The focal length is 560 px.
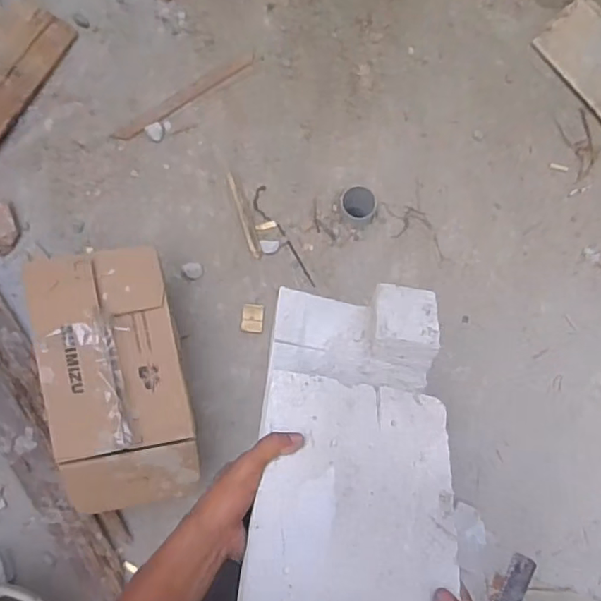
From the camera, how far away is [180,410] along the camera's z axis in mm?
1174

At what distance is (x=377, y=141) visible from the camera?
1613 millimetres

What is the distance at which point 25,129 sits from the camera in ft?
5.040

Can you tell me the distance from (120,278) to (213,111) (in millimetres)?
596

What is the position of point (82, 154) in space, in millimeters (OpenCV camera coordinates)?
(-533, -339, 1537)

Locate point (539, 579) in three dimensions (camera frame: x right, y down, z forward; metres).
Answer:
(0.620, 0.716, 1.290)

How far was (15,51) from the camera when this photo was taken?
1583 mm

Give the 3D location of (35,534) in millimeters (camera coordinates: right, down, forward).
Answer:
(-606, 541, 1237)

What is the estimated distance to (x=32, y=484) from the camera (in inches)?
49.17

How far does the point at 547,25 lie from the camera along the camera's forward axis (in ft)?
5.622

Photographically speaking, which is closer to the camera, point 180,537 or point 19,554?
point 180,537

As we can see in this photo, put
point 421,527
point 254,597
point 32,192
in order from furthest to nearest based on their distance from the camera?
1. point 32,192
2. point 421,527
3. point 254,597

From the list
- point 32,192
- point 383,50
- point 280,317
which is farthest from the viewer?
point 383,50

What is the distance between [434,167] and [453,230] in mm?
182

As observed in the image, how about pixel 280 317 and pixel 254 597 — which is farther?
pixel 280 317

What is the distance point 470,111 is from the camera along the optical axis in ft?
5.421

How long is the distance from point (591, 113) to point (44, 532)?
1787mm

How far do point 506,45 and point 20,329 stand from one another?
148.0 centimetres

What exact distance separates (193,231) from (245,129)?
1.007 feet

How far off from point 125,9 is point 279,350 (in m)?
1.297

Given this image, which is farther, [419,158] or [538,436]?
[419,158]

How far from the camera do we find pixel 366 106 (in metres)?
1.627

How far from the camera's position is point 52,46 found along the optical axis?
1.601m
